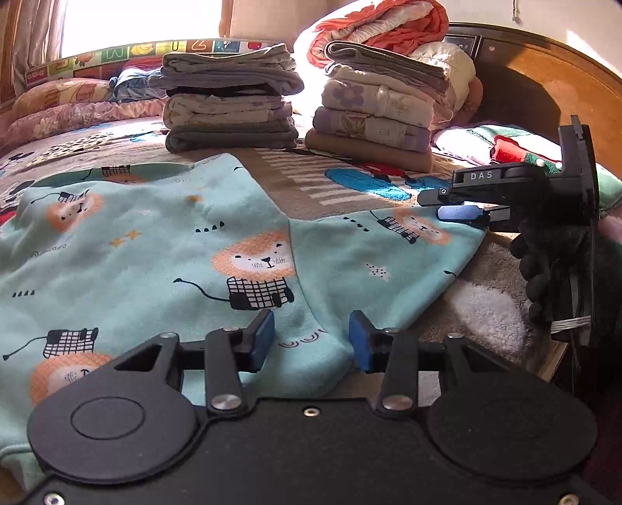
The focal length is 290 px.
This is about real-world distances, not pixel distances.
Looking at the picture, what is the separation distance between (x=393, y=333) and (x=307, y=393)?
0.175ft

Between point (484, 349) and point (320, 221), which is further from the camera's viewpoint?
point (320, 221)

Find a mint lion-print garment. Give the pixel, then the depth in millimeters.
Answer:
(249, 249), 212 millimeters

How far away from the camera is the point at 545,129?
0.663 m

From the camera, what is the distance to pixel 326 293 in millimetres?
179

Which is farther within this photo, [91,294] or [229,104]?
[229,104]

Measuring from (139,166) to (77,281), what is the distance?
0.731 ft

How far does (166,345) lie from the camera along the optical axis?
8.2cm

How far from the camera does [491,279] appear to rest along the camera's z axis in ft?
0.743

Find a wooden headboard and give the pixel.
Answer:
(544, 101)

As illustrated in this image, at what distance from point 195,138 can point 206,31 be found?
1.468m

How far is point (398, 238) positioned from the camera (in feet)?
0.802

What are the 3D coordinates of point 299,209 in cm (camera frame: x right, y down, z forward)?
(-1.4, -4.3, 30.0)

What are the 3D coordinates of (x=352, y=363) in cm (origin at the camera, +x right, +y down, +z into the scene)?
(2.1, 5.9, 14.2)

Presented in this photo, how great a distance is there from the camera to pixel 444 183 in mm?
447

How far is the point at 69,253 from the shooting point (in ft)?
0.561

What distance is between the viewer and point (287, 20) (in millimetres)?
1477

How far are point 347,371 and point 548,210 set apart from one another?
20.3 cm

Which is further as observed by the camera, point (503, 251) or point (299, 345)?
point (503, 251)
